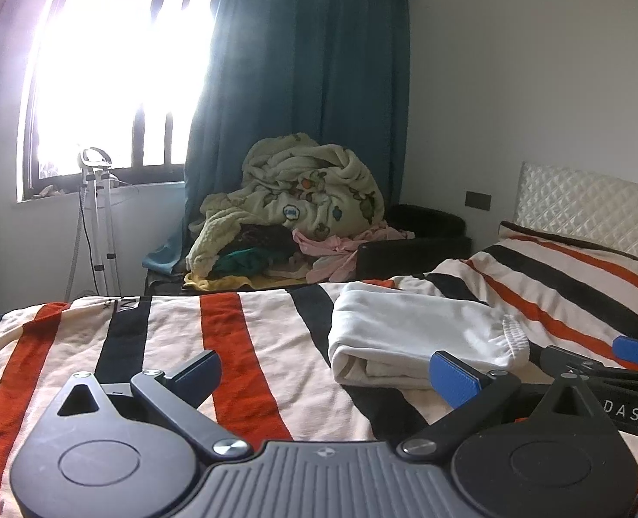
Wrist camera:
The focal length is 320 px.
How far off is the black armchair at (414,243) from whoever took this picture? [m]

1.44

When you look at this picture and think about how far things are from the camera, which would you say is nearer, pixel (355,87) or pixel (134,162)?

pixel (134,162)

